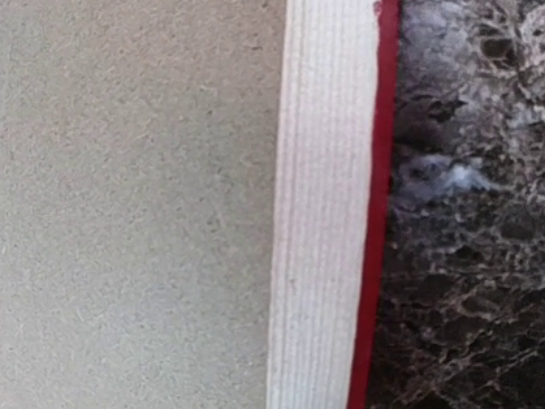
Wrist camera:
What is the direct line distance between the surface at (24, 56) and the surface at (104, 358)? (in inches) 3.5 in
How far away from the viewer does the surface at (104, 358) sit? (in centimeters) 11.1 cm
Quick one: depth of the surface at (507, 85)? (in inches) 2.9 in
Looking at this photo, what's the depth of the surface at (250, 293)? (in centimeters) 9.2 cm
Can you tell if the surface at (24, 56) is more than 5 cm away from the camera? yes
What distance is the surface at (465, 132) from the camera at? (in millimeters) 78 mm
